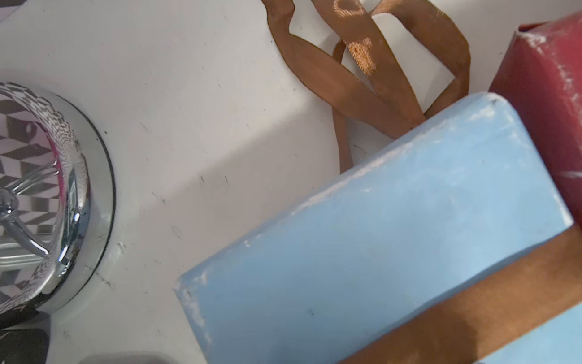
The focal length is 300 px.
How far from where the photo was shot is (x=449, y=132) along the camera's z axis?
0.089 m

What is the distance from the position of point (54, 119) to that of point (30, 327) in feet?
0.417

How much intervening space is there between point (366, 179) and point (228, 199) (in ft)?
0.425

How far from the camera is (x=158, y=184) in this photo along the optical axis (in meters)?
0.222

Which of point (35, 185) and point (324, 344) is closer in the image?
point (324, 344)

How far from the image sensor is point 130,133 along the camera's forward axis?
23.0cm

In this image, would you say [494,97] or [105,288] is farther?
[105,288]

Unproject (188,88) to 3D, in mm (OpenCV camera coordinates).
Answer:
(-67, -59, 224)

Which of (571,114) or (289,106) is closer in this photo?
(571,114)

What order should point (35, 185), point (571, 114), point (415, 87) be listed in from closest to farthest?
point (571, 114)
point (415, 87)
point (35, 185)

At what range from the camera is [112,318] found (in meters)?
0.220

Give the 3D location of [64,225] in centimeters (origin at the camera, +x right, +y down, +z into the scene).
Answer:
(-13.1, 2.5, 20.6)

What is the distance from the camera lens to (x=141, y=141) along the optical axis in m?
0.228

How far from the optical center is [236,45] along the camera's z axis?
217 mm

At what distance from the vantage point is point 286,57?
0.197 metres

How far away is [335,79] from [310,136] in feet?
0.120

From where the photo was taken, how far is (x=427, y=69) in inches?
6.98

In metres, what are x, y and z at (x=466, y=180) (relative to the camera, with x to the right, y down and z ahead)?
(0.055, 0.000, 0.086)

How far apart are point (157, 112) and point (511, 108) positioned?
214mm

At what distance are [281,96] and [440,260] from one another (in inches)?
5.85

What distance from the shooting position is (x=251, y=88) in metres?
0.210

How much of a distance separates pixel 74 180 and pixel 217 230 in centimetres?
9.0

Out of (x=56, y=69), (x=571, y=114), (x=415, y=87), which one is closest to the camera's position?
(x=571, y=114)
